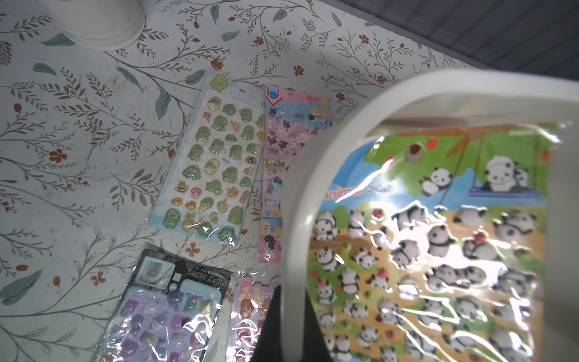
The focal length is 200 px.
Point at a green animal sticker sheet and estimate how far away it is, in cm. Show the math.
Location: (202, 202)
Edges: (191, 235), (235, 85)
Span in the image = √((235 − 191)² + (235 − 85)²) = 156 px
Physical span ≈ 18.8 cm
Depth = focal length × physical span ÷ span in the image = 200 × 18.8 ÷ 156 = 24.1 cm
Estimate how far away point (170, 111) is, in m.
0.249
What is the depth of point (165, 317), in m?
0.204
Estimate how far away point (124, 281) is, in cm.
20.3
